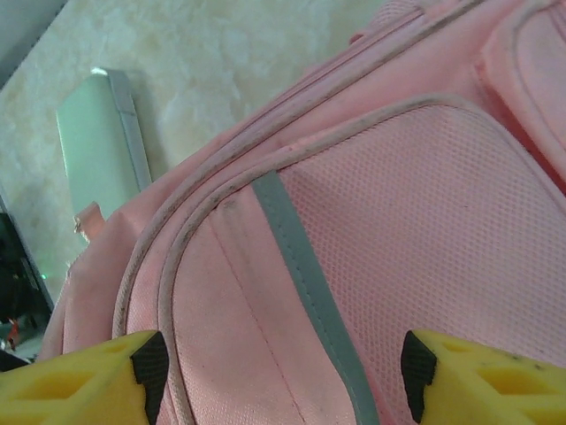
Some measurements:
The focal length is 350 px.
what depth is the spot at [52, 266] at

Approximately 38 cm

Can you tell me which is farther away, the spot at [423, 364] or the spot at [151, 55]?

The spot at [151, 55]

Is the spot at [126, 139] farther from the camera than the spot at [52, 108]?

No

At what distance from the camera does the spot at [1, 126] appear?

Approximately 46 cm

Determine the distance from the spot at [423, 364] to the spot at [1, 126].

Approximately 58 cm

What's the z-distance of the spot at [16, 131] from the camera?

Approximately 44 cm

Checking: how far is the spot at [151, 55] from the spot at [126, 139]?

Approximately 11 cm

